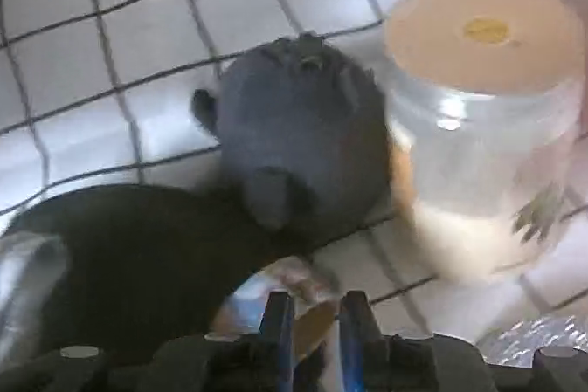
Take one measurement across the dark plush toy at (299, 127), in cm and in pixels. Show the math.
Physical size ≈ 8.2 cm
Endpoints: (259, 47), (350, 230)
Size in the image = √((350 − 259)² + (230 − 47)²) = 204 px
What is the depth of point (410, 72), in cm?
20.7
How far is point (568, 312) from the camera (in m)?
0.241
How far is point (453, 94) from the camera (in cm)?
19.9
